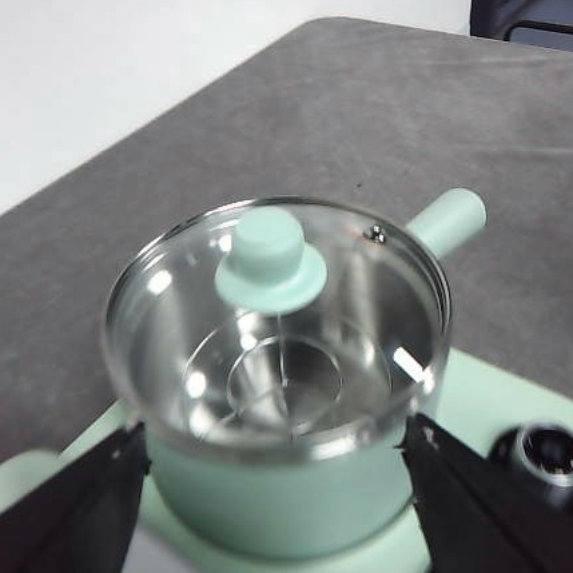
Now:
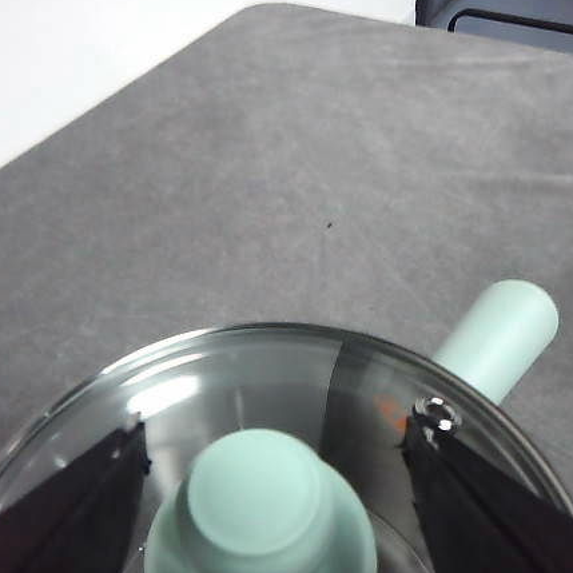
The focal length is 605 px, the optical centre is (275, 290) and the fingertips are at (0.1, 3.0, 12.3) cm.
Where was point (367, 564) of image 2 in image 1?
[320, 276]
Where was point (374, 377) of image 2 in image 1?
[344, 219]
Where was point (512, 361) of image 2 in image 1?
[448, 237]
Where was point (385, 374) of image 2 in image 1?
[350, 219]
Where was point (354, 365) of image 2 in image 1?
[334, 215]
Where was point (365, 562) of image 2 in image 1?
[319, 275]
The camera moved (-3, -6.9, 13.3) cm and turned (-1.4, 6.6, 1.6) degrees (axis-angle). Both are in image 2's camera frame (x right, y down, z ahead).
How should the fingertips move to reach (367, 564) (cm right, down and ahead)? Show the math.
Match in image 1: (320, 276)
Lens distortion: small
Corrected for the turn = (320, 276) rotated by (1.4, -6.6, -1.6) degrees = (250, 261)
Disparity in y = 261 - 564 = -303 px
Pixels from centre = 261 - 290 = -29 px
Depth = (focal length * move down - pixels from centre * move ahead) / disparity = (605 * (-6.9) - (-29) * 13.3) / (-303) = (-4174.5 - (-385.7)) / (-303) = -3788.8 / (-303) = 12.5 cm
Right of the camera = (x - centre x) * depth / focal length = (367 - 275) * 12.5 / 605 = 1.9 cm
Down from the camera = (y - centre y) * depth / focal length = (564 - 290) * 12.5 / 605 = 5.7 cm
From the fingertips = (right, down, depth) - fingertips = (1.9, 5.7, 12.5) - (0.1, 3.0, 12.3) = (1.8, 2.7, 0.2) cm
Would closing now pinch that exact spot? no
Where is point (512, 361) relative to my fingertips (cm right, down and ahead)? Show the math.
Match in image 1: (448, 237)
Lens distortion: small
Corrected for the turn = (448, 237) rotated by (1.4, -6.6, -1.6) degrees = (373, 220)
Disparity in y = 220 - 361 = -141 px
Pixels from centre = 220 - 290 = -70 px
Depth = (focal length * move down - pixels from centre * move ahead) / disparity = (605 * (-6.9) - (-70) * 13.3) / (-141) = (-4174.5 - (-931)) / (-141) = -3243.5 / (-141) = 23.0 cm
Right of the camera = (x - centre x) * depth / focal length = (512 - 275) * 23.0 / 605 = 9.0 cm
Down from the camera = (y - centre y) * depth / focal length = (361 - 290) * 23.0 / 605 = 2.7 cm
From the fingertips = (right, down, depth) - fingertips = (9.0, 2.7, 23.0) - (0.1, 3.0, 12.3) = (8.9, -0.3, 10.7) cm
Would closing now pinch that exact spot? no
